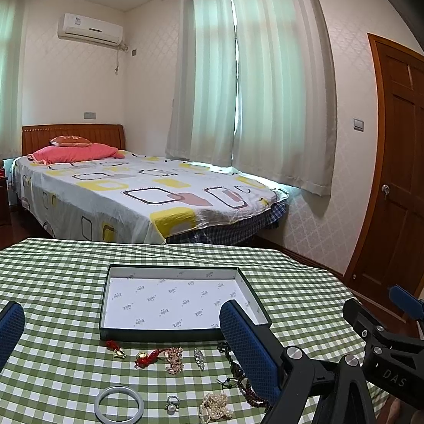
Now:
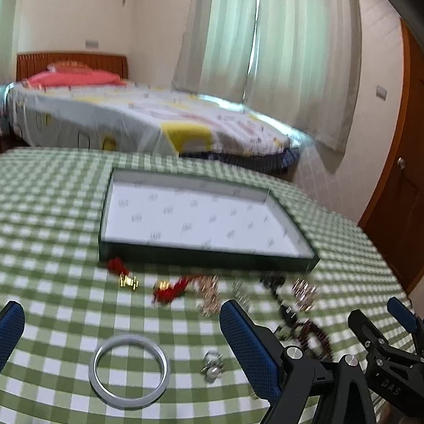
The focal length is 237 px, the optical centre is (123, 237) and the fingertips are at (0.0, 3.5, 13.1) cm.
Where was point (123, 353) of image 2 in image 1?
[115, 397]
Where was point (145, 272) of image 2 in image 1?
[131, 347]
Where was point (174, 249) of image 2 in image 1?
[152, 331]
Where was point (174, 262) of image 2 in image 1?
[151, 340]
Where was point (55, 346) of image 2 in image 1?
[73, 393]
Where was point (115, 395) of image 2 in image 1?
[110, 419]
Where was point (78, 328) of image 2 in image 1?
[87, 383]
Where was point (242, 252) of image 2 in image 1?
[204, 328]
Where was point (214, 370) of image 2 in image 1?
[171, 407]
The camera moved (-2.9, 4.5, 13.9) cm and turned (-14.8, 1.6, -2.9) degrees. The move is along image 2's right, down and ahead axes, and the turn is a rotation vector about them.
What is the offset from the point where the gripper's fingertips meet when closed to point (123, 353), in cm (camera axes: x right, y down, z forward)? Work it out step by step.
In image 1: (115, 397)
Lens distortion: too large to triangulate
Depth ~ 18.9 cm
Right of the camera ~ 0.0 cm
Down from the camera ~ 10.2 cm
Offset = (right, down, depth) - fingertips = (0.0, 10.2, 18.9) - (0.0, 3.5, 13.1) = (0.0, 6.7, 5.8) cm
Between the fingers? no
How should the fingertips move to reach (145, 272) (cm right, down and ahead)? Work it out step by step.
In image 1: (131, 347)
Lens distortion: large, but it has little effect on this depth
Corrected for the turn = (131, 347) rotated by (14.8, -1.6, 2.9) degrees = (120, 279)
Shift in x = 120 - 145 = -25 px
Pixels from centre = 120 - 123 = -3 px
Depth = (focal length * move right - pixels from centre * move ahead) / shift = (237 * (-2.9) - (-3) * 13.9) / (-25) = (-687.3 - (-41.7)) / (-25) = -645.6 / (-25) = 25.8 cm
Right of the camera = (x - centre x) * depth / focal length = (145 - 123) * 25.8 / 237 = 2.4 cm
Down from the camera = (y - centre y) * depth / focal length = (272 - 237) * 25.8 / 237 = 3.8 cm
Offset = (right, down, depth) - fingertips = (2.4, 3.8, 25.8) - (0.0, 3.5, 13.1) = (2.4, 0.3, 12.7) cm
Between the fingers? no
